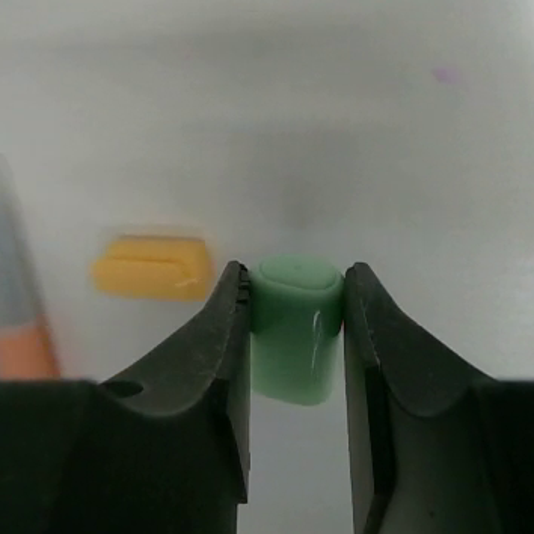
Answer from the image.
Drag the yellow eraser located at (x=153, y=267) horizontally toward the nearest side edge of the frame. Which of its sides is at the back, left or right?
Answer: right
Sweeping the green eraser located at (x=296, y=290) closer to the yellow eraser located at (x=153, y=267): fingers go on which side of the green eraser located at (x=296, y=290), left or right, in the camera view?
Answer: right
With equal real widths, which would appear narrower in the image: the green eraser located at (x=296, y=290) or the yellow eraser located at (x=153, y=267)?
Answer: the yellow eraser
